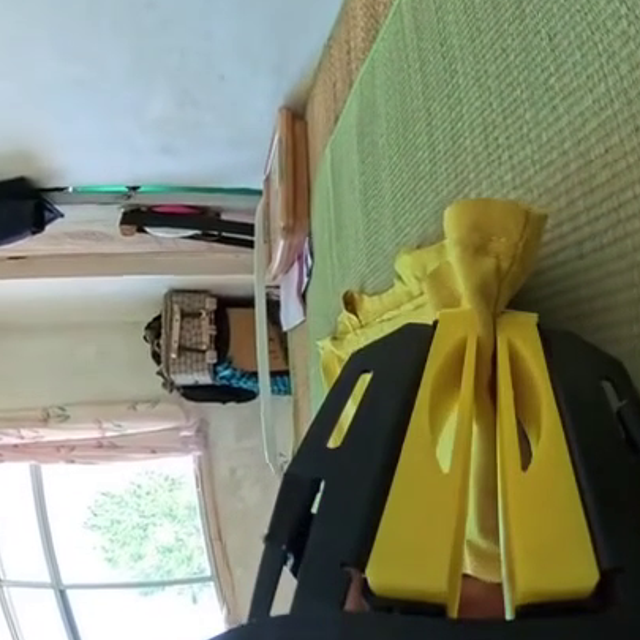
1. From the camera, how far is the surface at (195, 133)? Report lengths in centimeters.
125.4
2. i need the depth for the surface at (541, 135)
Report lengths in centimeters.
23.3
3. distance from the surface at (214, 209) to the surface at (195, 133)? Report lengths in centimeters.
40.2
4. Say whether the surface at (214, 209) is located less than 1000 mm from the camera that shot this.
no
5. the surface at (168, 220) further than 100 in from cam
no
